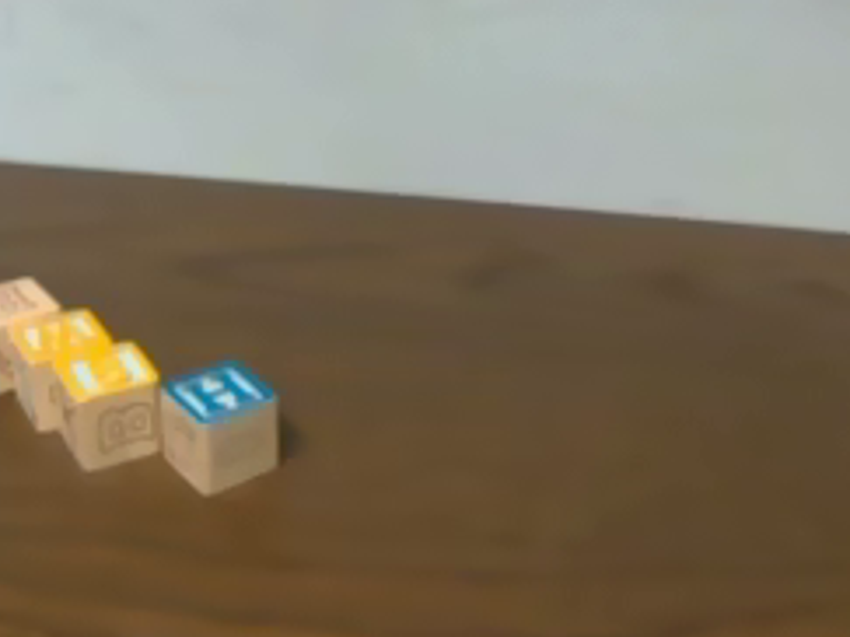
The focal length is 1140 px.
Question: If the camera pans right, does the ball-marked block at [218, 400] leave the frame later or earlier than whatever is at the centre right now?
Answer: Earlier.

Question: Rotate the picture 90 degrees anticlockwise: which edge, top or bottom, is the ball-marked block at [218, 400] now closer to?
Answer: Bottom.

